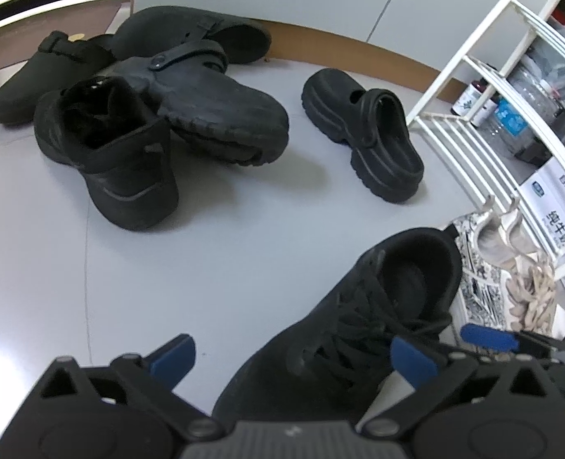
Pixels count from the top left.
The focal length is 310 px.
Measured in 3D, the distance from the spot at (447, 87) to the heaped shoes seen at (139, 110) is 32.5 inches.
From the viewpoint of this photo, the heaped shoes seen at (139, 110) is 10.6 inches away.
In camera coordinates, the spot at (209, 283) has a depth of 11.2 inches.
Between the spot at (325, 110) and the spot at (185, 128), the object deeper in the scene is the spot at (325, 110).
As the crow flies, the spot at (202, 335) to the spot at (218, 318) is 0.9 inches.
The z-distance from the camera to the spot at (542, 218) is 20.9 inches.
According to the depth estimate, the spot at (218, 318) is 10.5 inches from the camera.
